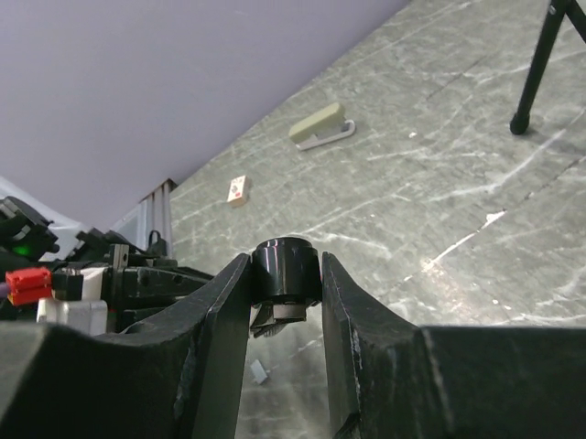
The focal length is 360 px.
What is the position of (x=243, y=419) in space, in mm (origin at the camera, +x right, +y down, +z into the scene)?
(-61, 217, 384)

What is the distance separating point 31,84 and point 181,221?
0.35 meters

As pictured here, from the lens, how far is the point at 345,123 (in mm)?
571

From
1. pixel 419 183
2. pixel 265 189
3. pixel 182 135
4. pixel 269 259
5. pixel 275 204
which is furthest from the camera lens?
pixel 182 135

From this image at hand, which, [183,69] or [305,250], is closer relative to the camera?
[305,250]

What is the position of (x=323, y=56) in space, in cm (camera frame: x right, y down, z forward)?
(5.1, -34.2, 76.1)

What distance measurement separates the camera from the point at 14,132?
0.67m

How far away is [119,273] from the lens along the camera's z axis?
0.26 m

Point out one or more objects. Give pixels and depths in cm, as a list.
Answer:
- round black cap [287, 263]: 13.7 cm

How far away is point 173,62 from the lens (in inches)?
26.77

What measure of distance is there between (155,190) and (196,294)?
795mm

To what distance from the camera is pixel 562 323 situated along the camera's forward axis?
0.926 feet

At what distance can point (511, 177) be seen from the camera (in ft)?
1.24

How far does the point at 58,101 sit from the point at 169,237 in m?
0.32

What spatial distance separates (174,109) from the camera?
731 mm

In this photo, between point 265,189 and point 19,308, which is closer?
point 19,308

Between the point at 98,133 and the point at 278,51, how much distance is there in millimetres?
398

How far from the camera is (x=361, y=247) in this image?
1.413 feet
